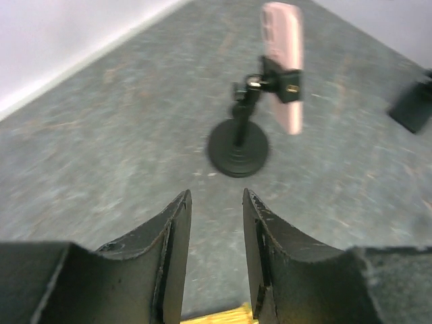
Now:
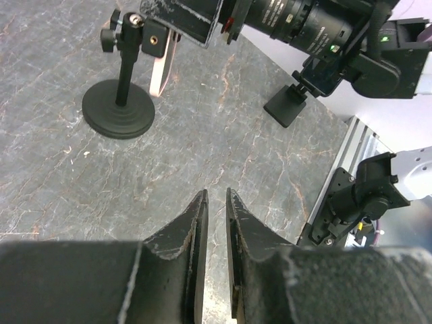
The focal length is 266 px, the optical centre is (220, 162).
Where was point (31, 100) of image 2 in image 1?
[169, 131]
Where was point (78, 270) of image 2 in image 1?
on the gripper
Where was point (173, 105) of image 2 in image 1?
hidden
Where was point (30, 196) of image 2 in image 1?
hidden
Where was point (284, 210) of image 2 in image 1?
[413, 233]
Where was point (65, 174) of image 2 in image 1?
[196, 193]
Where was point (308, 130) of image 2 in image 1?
out of view
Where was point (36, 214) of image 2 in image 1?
hidden
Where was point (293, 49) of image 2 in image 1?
[428, 35]
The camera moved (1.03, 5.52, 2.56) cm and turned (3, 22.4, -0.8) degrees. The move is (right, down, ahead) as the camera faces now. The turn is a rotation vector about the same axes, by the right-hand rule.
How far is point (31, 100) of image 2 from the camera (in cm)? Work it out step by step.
Same point in image 1: (169, 131)
Lens distortion: small
Without the rotation = (169, 131) rotated by (-3, -22.4, 0.8) degrees = (47, 139)
Shift in y = 139 − 100 = 39 px
Pixels from centre = 139 − 162 = -23 px
Depth = (focal length × move down − pixels from centre × move ahead) / shift = (266 × 5.52 − (-23) × 2.56) / 39 = (1468.32 − (-58.88)) / 39 = 1527.2 / 39 = 39.2 cm
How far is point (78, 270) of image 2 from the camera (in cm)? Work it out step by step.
Same point in image 1: it moves with the camera, so can't triangulate
Estimated depth ≈ 3.3 cm
